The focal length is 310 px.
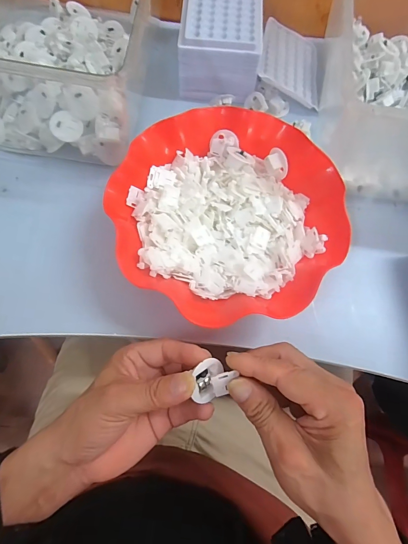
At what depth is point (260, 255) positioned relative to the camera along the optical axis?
0.306 m

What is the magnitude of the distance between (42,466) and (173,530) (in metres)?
0.154

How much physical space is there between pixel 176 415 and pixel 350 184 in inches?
12.22

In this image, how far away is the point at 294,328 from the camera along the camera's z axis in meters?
0.324

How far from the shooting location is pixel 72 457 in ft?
0.745

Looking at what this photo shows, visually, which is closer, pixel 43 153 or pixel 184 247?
pixel 184 247

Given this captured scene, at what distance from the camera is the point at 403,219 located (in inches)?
15.08

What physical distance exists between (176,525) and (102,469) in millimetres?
122

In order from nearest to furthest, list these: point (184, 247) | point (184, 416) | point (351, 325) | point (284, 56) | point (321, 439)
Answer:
1. point (321, 439)
2. point (184, 416)
3. point (184, 247)
4. point (351, 325)
5. point (284, 56)

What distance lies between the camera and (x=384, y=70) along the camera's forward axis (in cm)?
40.4

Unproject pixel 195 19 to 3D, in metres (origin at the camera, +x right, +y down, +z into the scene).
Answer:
(-0.010, -0.292, 0.363)

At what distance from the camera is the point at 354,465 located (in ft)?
0.625

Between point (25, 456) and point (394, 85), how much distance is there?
1.856 ft

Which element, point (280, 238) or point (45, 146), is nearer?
point (280, 238)

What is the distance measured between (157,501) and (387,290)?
1.069ft

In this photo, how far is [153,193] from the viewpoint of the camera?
1.021 ft

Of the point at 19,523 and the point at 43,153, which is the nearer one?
the point at 19,523

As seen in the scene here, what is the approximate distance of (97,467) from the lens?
24.0 cm

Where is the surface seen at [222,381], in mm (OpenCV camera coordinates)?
(13, 79, 226)

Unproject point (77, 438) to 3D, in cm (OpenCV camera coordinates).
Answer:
(-9.1, 11.9, 22.4)

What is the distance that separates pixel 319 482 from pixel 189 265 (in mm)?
189

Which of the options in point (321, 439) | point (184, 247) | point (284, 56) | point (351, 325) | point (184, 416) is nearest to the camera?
point (321, 439)

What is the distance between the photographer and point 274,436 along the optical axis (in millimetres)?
204
